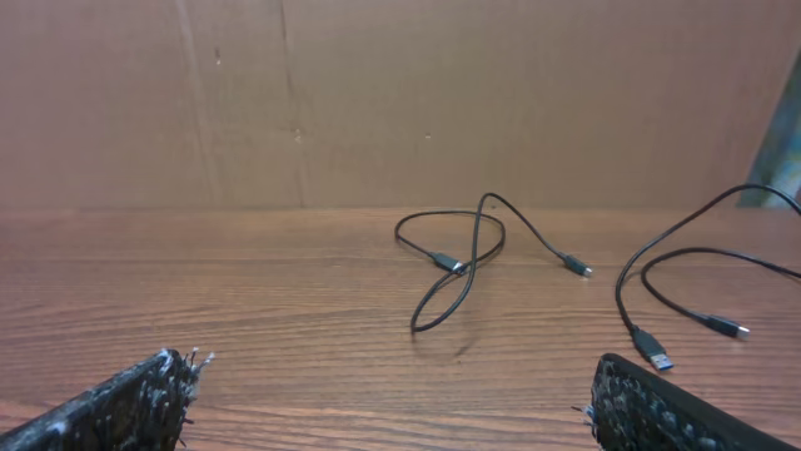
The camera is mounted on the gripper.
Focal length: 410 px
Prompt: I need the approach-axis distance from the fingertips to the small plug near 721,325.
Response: 22.6 cm

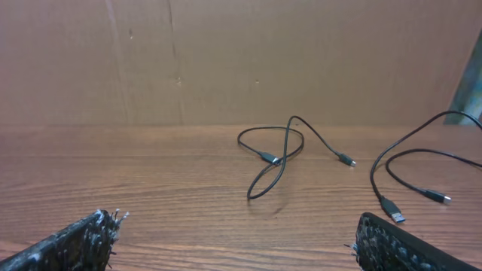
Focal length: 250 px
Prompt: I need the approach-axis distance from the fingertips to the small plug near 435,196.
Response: 22.4 cm

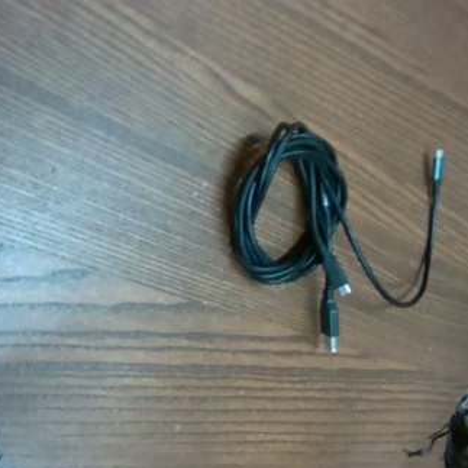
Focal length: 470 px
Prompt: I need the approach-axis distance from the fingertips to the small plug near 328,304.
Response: 23.2 cm

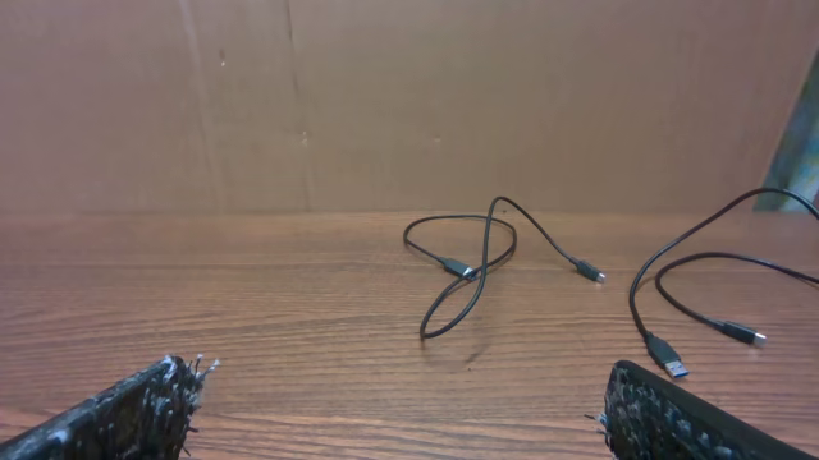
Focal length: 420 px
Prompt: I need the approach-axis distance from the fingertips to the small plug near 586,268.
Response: 33.0 cm

